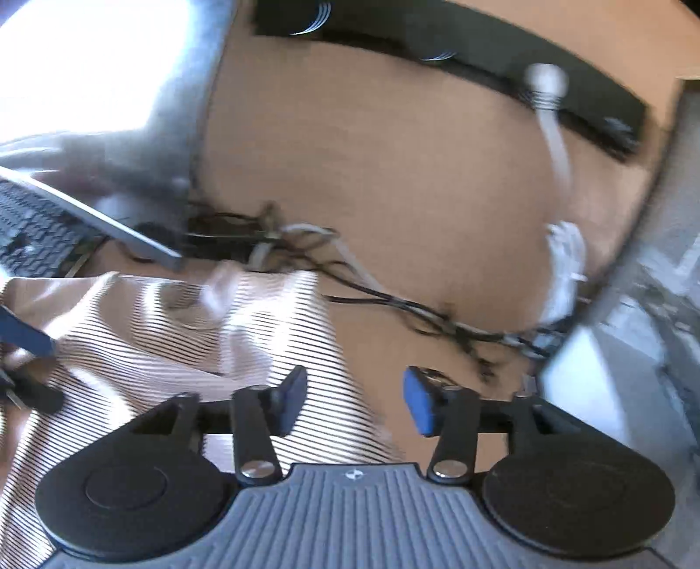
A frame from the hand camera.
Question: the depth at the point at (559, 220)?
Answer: About 254 mm from the camera.

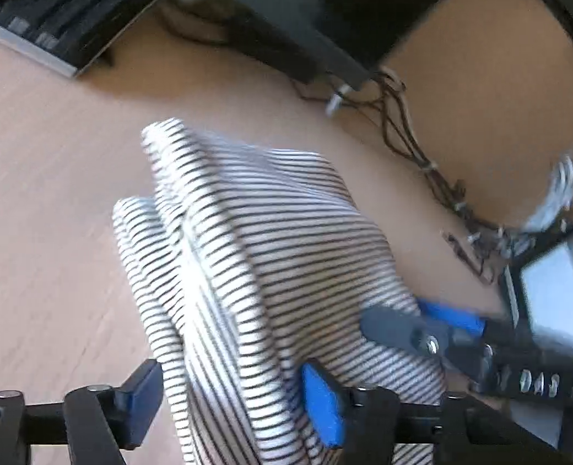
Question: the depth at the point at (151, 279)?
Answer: About 161 mm from the camera.

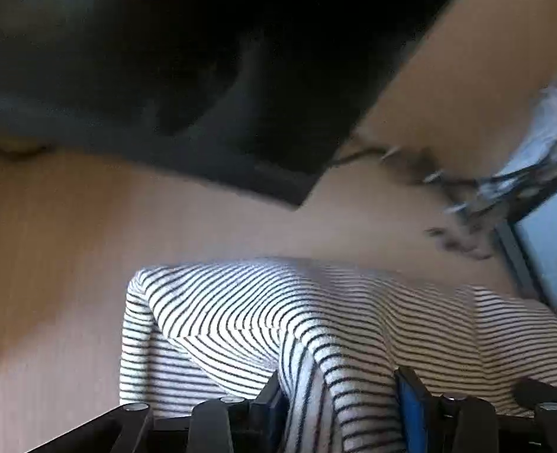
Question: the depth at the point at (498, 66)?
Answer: About 390 mm from the camera.

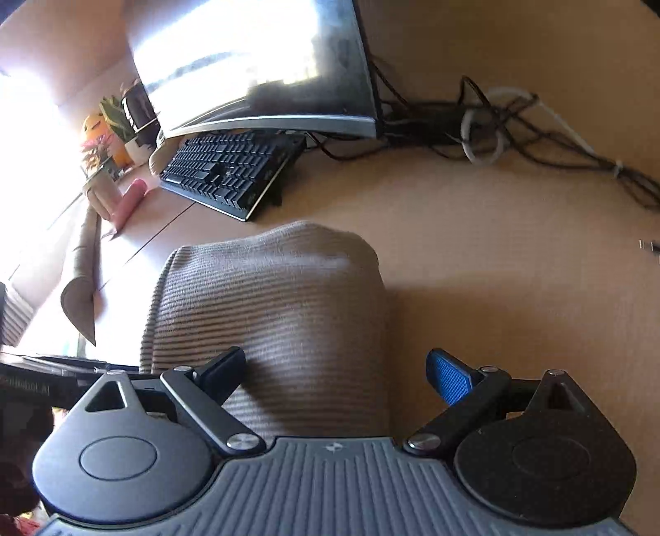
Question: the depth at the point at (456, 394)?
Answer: About 97 mm from the camera.

